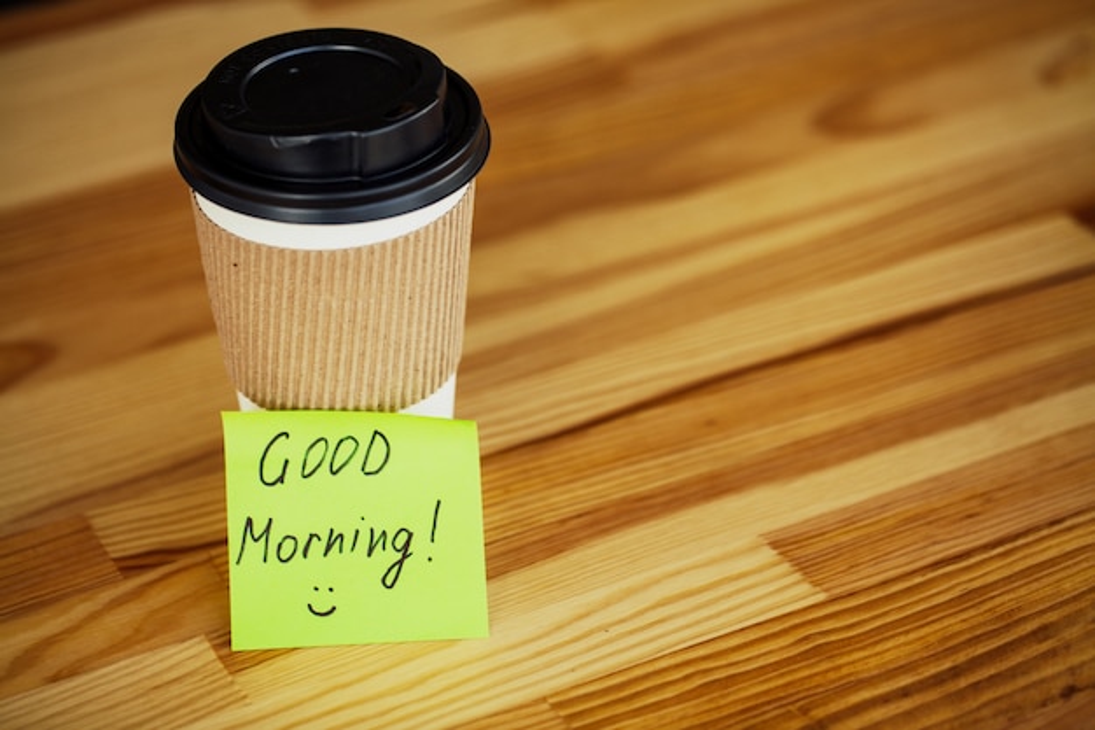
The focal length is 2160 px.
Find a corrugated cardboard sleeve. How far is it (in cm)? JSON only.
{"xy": [341, 315], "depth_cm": 63.2}
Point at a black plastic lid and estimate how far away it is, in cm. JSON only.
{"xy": [329, 130], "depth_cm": 60.3}
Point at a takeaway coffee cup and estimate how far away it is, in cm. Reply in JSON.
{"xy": [336, 217], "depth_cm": 60.5}
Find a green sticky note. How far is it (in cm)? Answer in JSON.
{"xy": [352, 527], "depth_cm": 66.0}
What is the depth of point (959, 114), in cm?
93.2
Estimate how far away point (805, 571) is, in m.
0.698
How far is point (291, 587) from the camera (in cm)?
66.1
